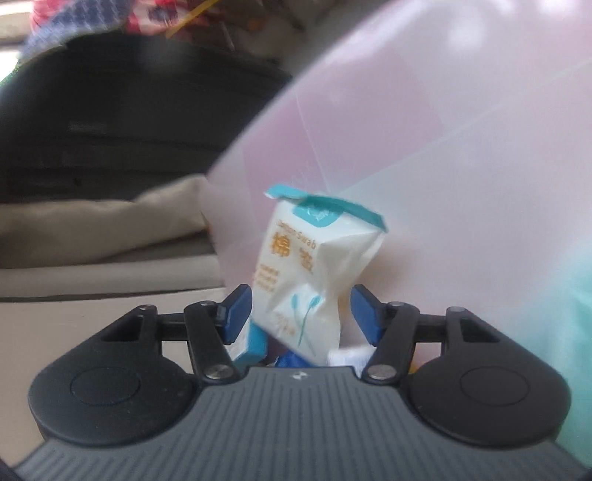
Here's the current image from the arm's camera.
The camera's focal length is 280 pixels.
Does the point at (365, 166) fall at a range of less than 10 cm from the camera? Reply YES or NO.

NO

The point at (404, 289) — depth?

18.7 cm

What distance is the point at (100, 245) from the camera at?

26.2 cm

